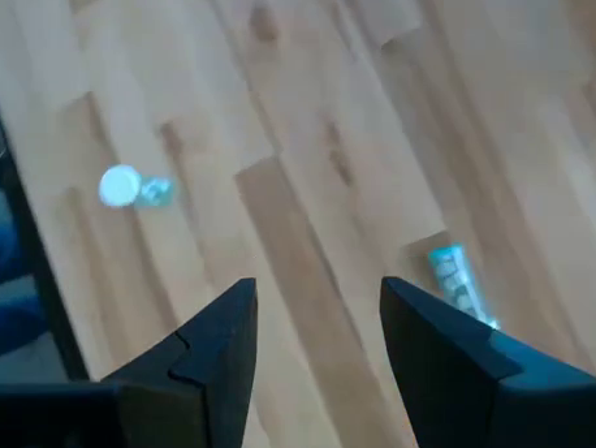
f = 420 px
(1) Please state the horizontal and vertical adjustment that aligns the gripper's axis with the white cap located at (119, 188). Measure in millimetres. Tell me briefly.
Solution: Move 124 mm to the left and 24 mm down.
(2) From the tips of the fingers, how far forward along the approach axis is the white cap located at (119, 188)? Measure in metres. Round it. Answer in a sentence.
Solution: The axial distance from the jaws to the white cap located at (119, 188) is 0.18 m.
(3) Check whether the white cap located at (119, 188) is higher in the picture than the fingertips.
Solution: Yes.
